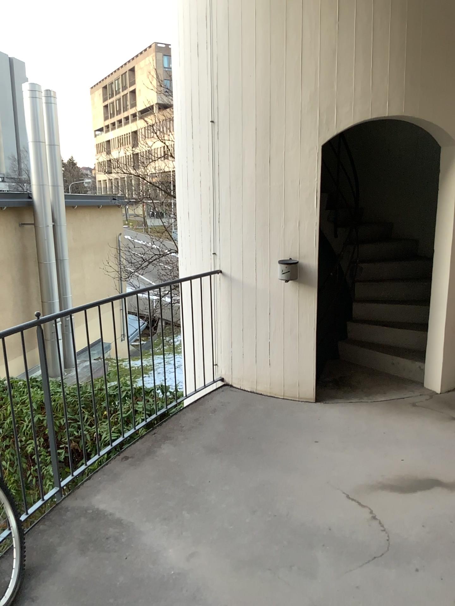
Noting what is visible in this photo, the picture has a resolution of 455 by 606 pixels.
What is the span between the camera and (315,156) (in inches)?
145

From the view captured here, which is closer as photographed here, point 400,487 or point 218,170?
point 400,487

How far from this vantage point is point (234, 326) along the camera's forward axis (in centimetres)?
425

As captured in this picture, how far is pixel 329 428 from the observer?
3.56 metres

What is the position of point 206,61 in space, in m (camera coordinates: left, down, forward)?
(0.16, -1.90, 4.07)

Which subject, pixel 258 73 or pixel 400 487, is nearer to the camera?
pixel 400 487

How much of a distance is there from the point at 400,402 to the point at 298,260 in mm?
1403

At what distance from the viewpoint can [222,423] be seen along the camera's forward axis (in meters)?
3.65

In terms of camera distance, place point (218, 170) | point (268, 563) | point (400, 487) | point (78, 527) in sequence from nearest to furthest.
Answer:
1. point (268, 563)
2. point (78, 527)
3. point (400, 487)
4. point (218, 170)

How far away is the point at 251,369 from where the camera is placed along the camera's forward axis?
422 cm

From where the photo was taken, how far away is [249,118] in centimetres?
384

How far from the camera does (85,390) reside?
300 centimetres

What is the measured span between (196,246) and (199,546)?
2.64m

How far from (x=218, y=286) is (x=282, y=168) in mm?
1147

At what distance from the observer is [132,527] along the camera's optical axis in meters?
2.49

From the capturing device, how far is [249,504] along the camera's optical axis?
2676mm

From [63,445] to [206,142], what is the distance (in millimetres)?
2631

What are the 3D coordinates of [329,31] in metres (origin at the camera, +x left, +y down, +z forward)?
(-0.72, -1.87, 3.53)

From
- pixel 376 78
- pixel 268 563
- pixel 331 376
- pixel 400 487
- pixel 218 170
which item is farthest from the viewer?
pixel 331 376

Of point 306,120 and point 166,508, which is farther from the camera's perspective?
point 306,120

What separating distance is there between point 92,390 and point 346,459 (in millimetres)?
1629

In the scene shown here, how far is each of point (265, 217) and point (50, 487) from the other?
2400 millimetres

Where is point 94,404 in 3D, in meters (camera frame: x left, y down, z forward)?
(0.81, 0.67, 3.09)
